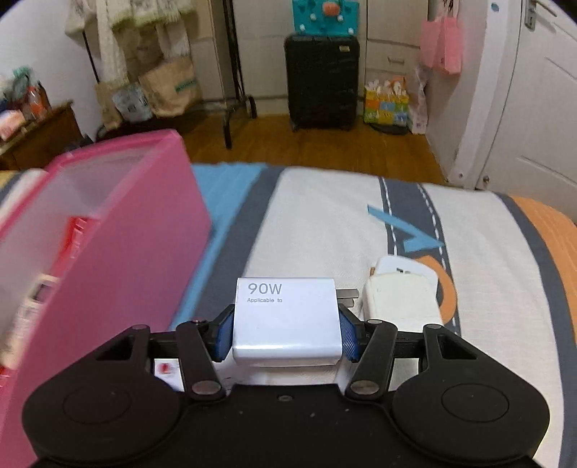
What is the distance between the camera and the wooden floor @ [325, 148]? I need it in millimetres. Answer in JSON. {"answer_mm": 1230}
Tell me which of the black suitcase @ [321, 83] and the point @ [400, 299] sits nearer to the lens. Answer in JSON. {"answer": "point @ [400, 299]"}
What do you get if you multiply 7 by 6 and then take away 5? You get 37.
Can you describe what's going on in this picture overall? A black gripper is holding a white, boxy item marked 90W above a table covered with a white cloth that has blue and orange patterns. A pink box with some things inside stands on the left, and another white item lies on the right. Behind the table there is a wooden floor, with bags and luggage along the far side of the room.
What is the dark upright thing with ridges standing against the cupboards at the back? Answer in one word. Suitcase
